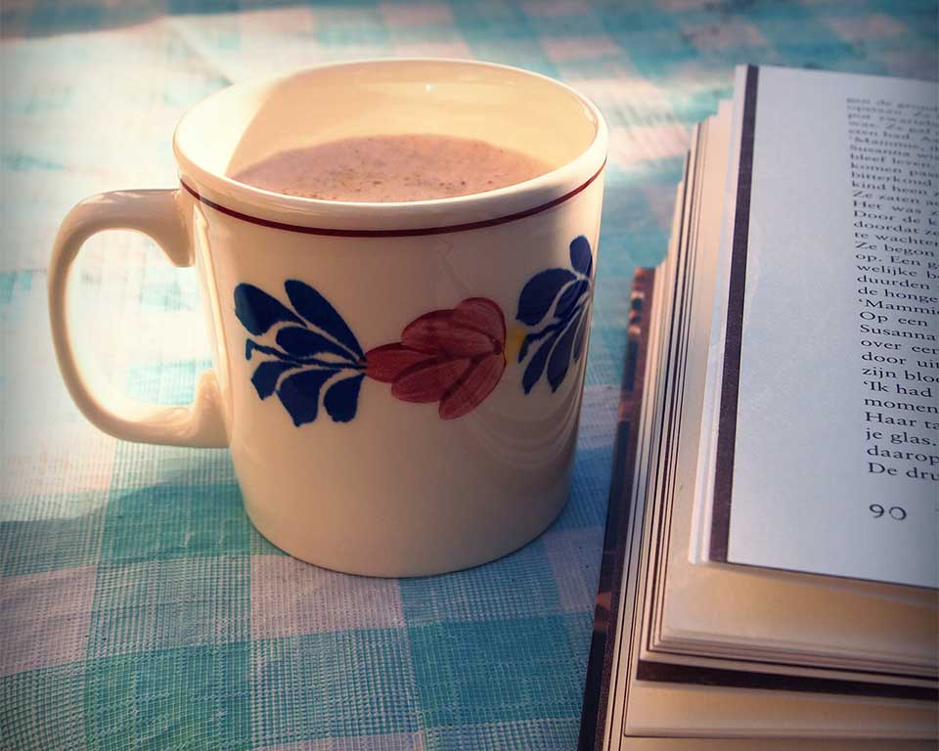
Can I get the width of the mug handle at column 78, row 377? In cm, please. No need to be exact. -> 3 cm
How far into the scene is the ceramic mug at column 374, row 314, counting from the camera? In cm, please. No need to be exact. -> 29 cm
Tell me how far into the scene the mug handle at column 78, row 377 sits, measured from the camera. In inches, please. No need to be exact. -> 13 in
